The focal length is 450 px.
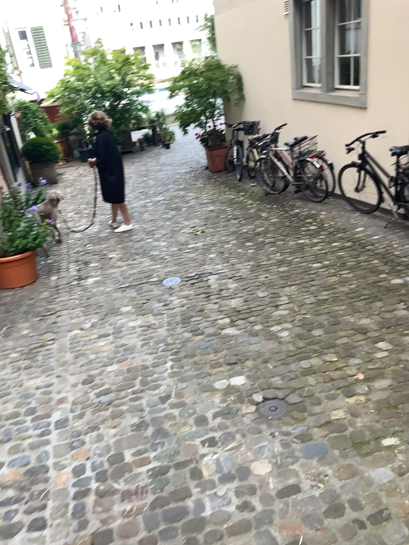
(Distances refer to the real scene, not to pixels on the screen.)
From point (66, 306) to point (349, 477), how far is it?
295cm

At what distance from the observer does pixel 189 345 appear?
3.38 meters

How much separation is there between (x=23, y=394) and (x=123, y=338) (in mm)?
838

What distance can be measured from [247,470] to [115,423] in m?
0.85

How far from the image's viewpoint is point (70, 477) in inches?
91.2

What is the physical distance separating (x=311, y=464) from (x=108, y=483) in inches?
39.3

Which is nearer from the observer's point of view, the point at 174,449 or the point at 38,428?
the point at 174,449

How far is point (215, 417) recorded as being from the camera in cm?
259

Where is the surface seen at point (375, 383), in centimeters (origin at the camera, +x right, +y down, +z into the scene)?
(102, 69, 268)

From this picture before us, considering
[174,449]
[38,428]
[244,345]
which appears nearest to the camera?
[174,449]

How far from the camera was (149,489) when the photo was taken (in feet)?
7.13

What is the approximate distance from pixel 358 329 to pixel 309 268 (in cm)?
122

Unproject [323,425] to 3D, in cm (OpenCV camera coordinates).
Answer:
(64, 85, 242)

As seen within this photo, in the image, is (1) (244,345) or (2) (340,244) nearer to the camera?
(1) (244,345)

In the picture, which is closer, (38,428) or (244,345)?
(38,428)

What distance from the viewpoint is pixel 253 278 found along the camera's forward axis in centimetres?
431

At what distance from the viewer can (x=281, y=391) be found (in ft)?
8.96

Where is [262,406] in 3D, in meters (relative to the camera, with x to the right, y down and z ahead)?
(0.34, 0.81, 2.63)

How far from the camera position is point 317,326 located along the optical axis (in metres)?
3.39

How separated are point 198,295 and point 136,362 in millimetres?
1071

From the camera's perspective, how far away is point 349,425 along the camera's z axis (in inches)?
94.0

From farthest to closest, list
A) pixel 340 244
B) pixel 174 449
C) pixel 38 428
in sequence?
pixel 340 244 > pixel 38 428 > pixel 174 449

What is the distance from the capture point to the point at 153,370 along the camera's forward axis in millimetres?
3109
